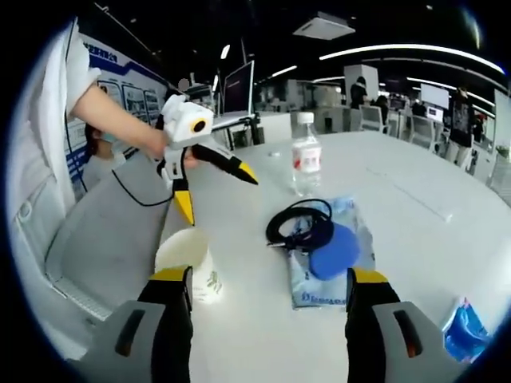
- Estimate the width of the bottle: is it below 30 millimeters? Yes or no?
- no
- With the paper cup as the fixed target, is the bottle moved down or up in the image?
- down
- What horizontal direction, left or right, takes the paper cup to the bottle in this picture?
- right
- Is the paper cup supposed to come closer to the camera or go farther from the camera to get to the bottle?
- farther
